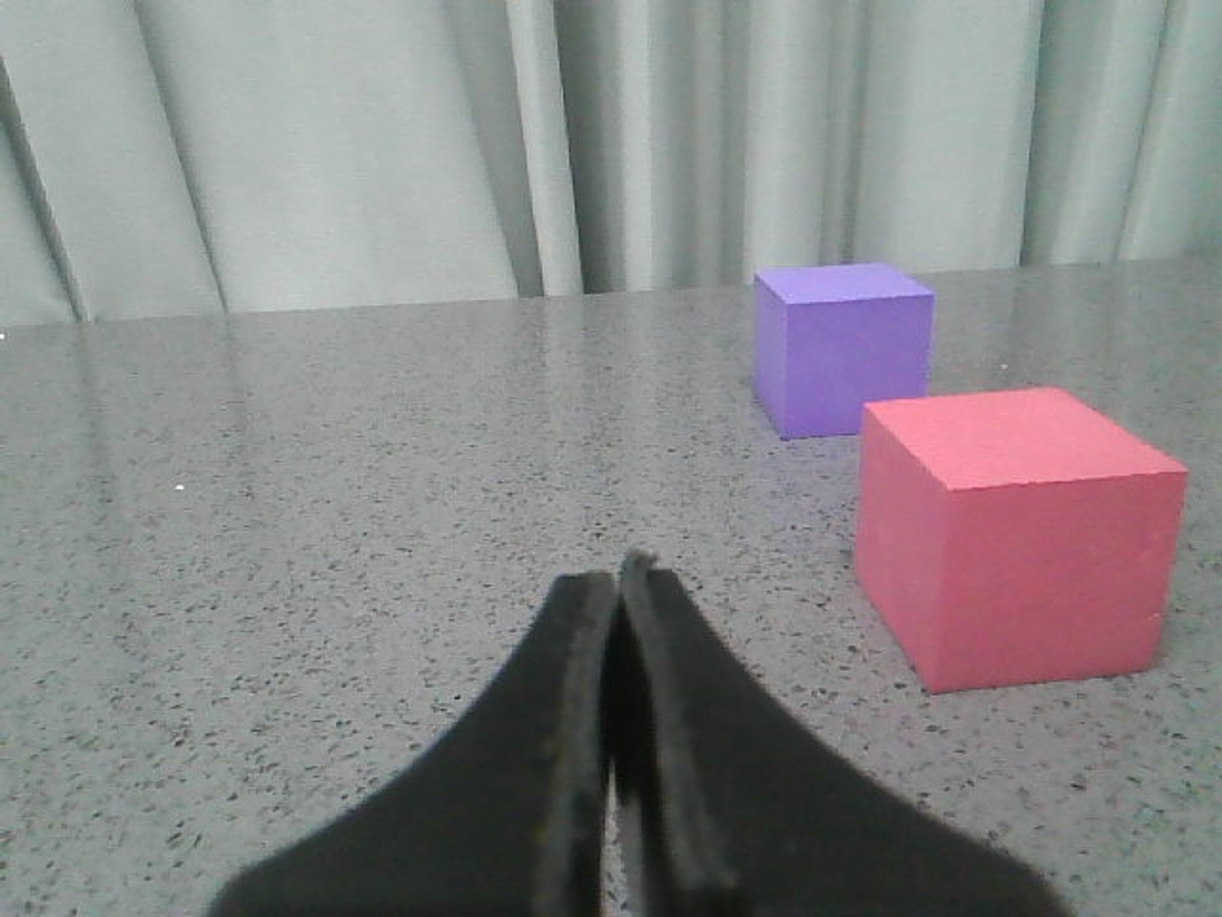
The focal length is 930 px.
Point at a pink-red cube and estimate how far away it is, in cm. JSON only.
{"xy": [1020, 516], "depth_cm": 22.4}
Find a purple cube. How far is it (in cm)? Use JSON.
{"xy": [842, 333], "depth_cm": 38.1}
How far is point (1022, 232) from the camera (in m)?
0.659
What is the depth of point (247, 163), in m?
0.608
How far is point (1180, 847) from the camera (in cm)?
19.3
